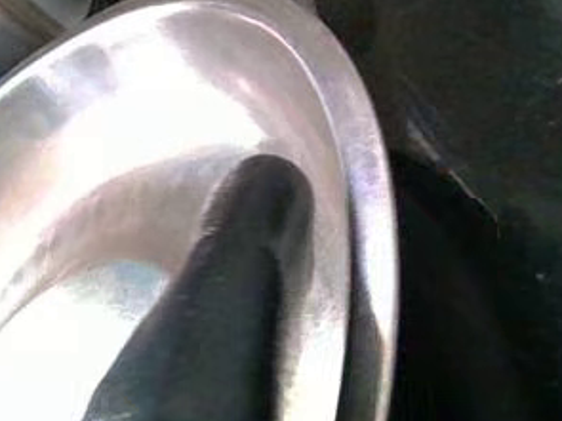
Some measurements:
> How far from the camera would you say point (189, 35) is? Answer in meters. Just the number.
0.162
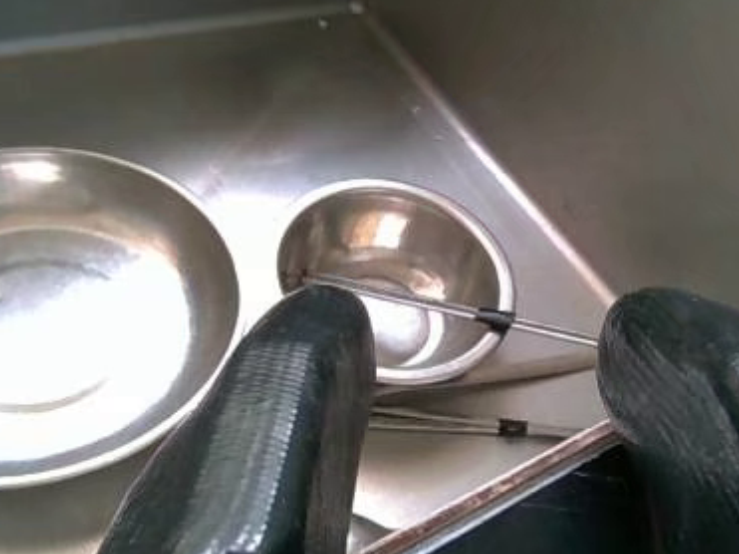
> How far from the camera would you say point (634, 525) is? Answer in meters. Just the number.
0.095
